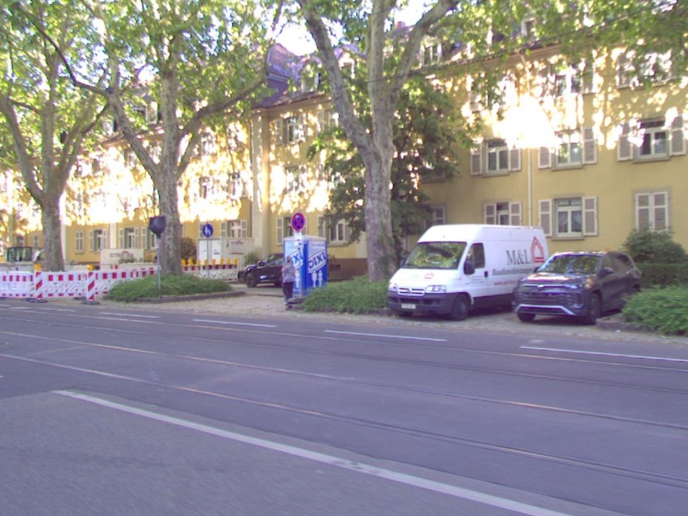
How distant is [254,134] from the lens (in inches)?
1609

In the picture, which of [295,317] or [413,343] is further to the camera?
[295,317]

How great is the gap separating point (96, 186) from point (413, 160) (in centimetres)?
3055

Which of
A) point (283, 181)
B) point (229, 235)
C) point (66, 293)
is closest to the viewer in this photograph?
point (66, 293)

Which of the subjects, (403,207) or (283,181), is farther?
(283,181)

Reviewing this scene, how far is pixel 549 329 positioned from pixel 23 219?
58.6m

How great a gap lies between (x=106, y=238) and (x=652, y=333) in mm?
46597

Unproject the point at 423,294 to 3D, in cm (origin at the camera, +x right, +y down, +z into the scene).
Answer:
(192, 84, 1582)

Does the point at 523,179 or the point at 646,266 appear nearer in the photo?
the point at 646,266

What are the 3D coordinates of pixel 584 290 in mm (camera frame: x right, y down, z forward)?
(5229, 684, 14211)

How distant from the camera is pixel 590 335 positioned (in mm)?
13377

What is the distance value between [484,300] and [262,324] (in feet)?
18.3

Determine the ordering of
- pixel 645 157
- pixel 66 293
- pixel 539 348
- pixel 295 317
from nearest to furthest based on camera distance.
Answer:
pixel 539 348 → pixel 295 317 → pixel 645 157 → pixel 66 293

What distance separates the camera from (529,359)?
9713 mm

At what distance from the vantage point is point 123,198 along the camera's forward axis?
50919 millimetres

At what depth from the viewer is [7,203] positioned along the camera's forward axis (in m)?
64.8

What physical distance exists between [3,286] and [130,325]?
50.0ft

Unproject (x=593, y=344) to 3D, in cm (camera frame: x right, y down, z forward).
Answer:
(461, 155, 1213)

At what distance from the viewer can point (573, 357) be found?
9775 millimetres

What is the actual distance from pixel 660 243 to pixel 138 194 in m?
37.4

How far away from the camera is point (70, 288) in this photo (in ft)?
103

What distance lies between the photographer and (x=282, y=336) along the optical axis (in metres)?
13.5

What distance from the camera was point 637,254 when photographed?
2322 centimetres
